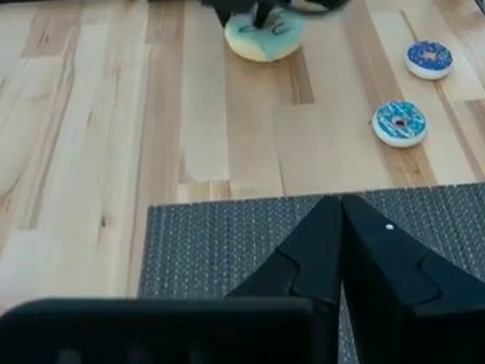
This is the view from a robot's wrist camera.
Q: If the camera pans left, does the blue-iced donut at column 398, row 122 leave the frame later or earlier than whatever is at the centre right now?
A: earlier
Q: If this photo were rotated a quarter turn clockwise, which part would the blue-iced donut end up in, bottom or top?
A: bottom
